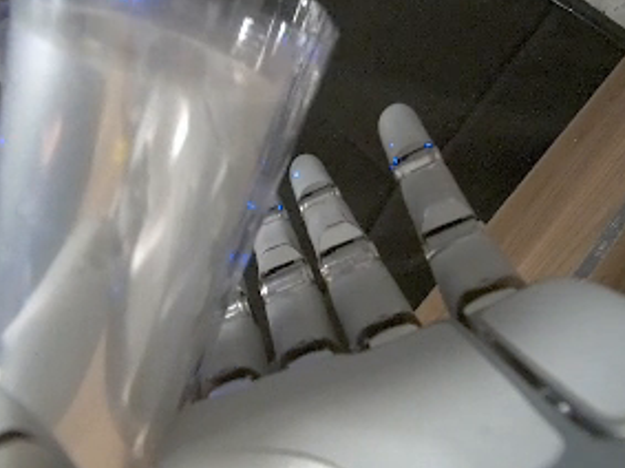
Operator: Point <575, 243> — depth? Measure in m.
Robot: Its depth is about 0.36 m.
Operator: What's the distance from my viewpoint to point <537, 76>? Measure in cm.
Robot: 73 cm from the camera.
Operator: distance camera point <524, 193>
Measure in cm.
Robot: I'd estimate 58 cm.
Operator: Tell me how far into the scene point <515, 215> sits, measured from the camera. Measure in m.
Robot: That's 0.54 m.
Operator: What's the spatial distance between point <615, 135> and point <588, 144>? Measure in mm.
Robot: Straight line: 42 mm.
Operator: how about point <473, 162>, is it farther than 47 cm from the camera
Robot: yep
